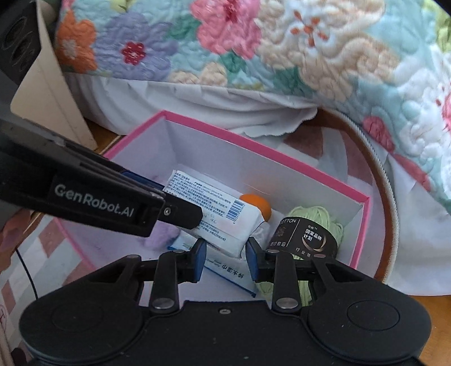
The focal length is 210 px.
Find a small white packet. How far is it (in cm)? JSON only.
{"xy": [229, 221], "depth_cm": 13.7}
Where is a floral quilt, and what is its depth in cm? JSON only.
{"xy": [375, 61], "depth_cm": 10.7}
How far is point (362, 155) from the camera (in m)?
0.205
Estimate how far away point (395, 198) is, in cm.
17.4
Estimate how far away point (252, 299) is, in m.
0.225
